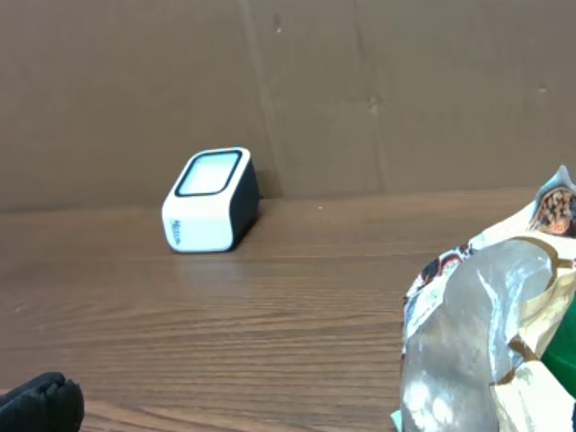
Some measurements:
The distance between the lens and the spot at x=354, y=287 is 45.8cm.
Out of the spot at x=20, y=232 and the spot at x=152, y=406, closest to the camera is the spot at x=152, y=406.
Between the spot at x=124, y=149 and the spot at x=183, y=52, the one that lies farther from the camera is the spot at x=124, y=149.
